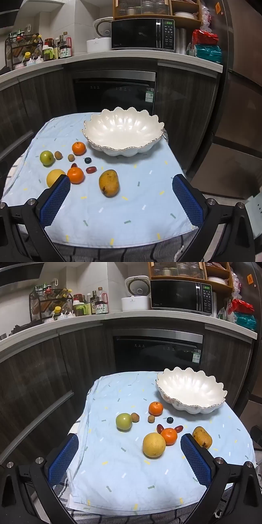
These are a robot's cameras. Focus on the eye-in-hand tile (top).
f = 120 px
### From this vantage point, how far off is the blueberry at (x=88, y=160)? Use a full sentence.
Along the camera's viewing axis, the blueberry at (x=88, y=160) is 35.2 centimeters out.

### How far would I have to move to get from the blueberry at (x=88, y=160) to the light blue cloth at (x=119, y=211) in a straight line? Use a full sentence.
The distance separating the blueberry at (x=88, y=160) and the light blue cloth at (x=119, y=211) is roughly 18.4 centimeters.

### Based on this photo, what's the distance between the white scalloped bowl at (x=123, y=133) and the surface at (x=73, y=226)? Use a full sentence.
Between the white scalloped bowl at (x=123, y=133) and the surface at (x=73, y=226), the distance is 37.4 centimeters.

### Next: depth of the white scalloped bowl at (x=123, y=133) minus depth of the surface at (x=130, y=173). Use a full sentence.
Seen from the camera, the white scalloped bowl at (x=123, y=133) lies further off than the surface at (x=130, y=173) by about 16.3 centimeters.

